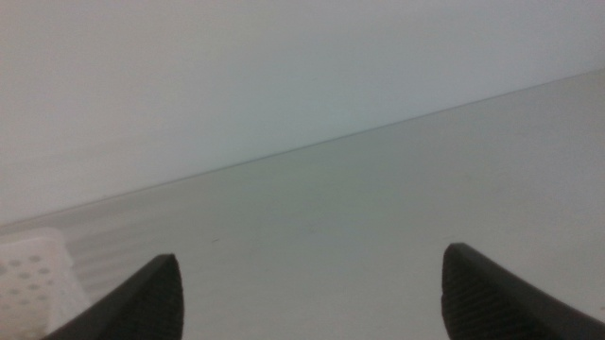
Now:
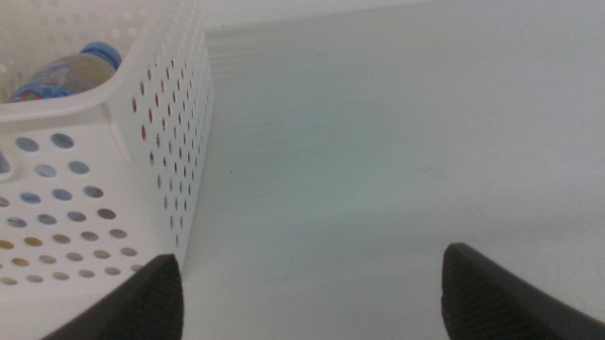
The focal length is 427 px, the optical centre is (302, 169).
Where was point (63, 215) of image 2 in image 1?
out of view
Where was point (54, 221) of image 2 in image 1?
out of view
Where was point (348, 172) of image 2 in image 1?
out of view
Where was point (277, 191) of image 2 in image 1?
out of view
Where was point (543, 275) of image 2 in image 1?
out of view
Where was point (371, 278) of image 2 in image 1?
out of view
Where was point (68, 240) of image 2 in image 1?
out of view
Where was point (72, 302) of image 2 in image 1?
out of view
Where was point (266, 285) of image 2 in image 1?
out of view
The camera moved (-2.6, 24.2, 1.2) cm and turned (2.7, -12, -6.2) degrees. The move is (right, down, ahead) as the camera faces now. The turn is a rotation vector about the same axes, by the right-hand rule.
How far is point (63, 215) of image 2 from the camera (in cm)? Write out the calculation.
In image 1: out of view, so can't triangulate
Estimated depth ≈ 22.0 cm
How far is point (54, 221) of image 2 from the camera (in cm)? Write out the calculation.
In image 1: out of view, so can't triangulate
Estimated depth ≈ 22.1 cm
